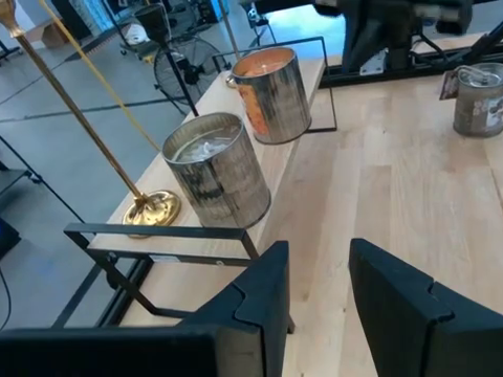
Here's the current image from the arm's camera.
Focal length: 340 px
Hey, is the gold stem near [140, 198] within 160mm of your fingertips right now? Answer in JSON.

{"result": false}

